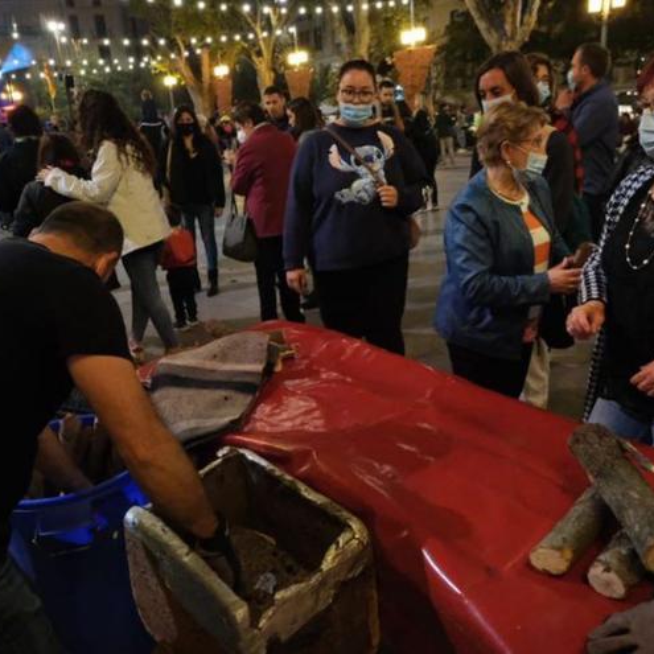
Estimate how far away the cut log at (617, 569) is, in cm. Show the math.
Edges: (631, 544), (595, 591)
Real span ≈ 12.4 cm
Span in the image = sqrt((631 - 595)^2 + (591 - 544)^2) = 59 px
Focal length ≈ 650 px
Depth = focal length * real span / span in the image = 650 * 12.4 / 59 = 136.6 cm
